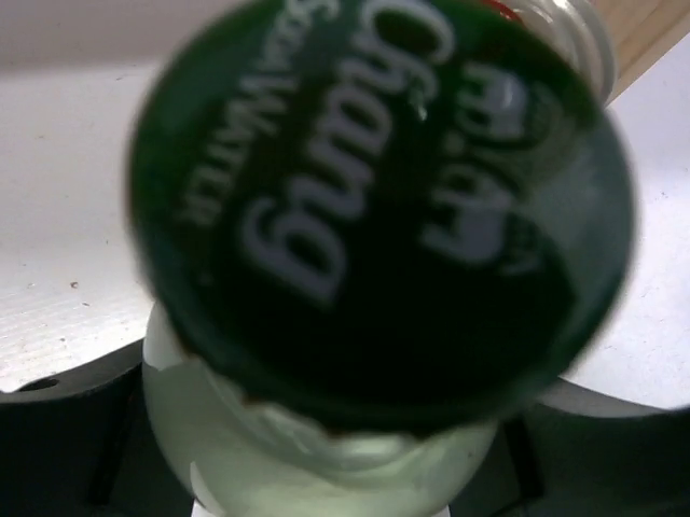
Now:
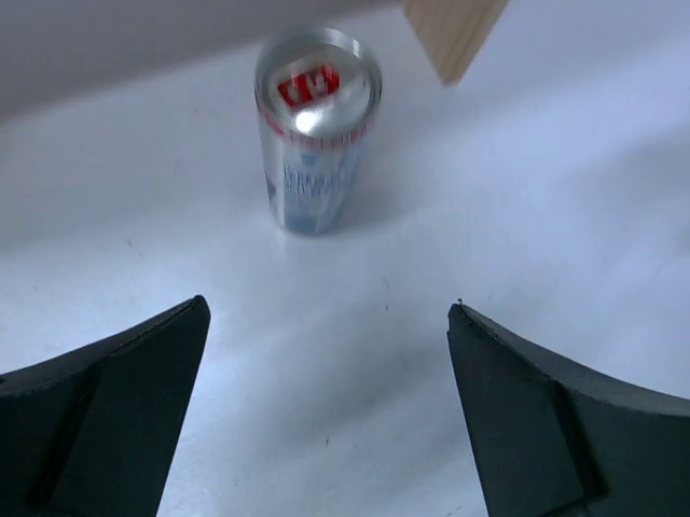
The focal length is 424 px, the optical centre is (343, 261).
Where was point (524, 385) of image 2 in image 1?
on the gripper
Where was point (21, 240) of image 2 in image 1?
out of view
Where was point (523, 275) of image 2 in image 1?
hidden
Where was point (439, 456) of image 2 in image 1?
out of view
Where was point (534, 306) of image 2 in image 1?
hidden
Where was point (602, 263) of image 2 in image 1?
out of view
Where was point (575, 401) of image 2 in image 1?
on the gripper
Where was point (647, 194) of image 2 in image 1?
out of view
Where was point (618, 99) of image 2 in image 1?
out of view
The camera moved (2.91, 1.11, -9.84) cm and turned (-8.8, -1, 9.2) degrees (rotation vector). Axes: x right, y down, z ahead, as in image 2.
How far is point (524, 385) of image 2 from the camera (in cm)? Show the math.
In image 1: it moves with the camera, so can't triangulate
Depth by eye ≈ 8.8 cm
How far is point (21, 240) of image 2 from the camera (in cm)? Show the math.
In image 1: out of view, so can't triangulate
Depth by eye ≈ 26.9 cm
